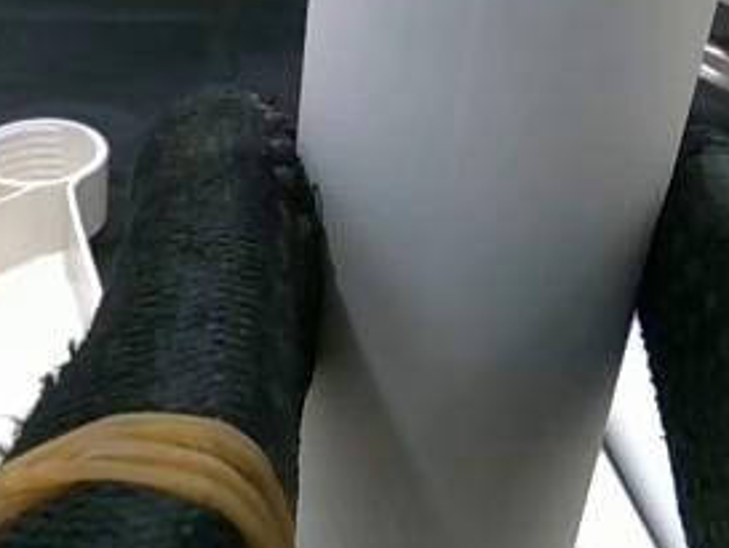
(1) Is the point at (158, 362) in excess of 3 cm from the lens? Yes or no?
Solution: Yes.
(2) What is the depth value of the point at (100, 126)? Tell me briefly.
Solution: Roughly 51.1 cm.
(3) Give an estimate of the distance between the point at (14, 54) and the point at (554, 546). Tell me briefly.
Solution: approx 52.2 cm
(4) Say whether the point at (335, 209) sits closer to the lens than the point at (182, 25) does. Yes or no?
Solution: Yes.
(5) Can you tell how far the point at (554, 546) is from the camera? Tell me briefly.
Solution: 10.2 cm.
